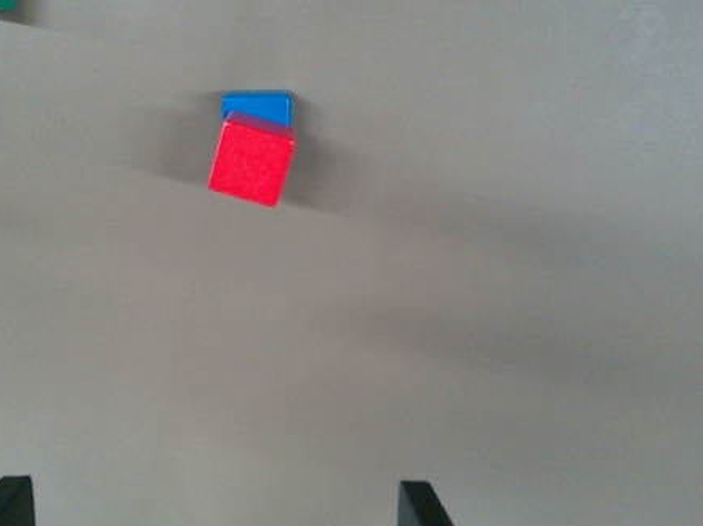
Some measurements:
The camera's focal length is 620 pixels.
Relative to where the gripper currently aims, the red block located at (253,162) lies 1 cm right and 10 cm up.
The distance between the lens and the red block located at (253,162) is 42 cm.
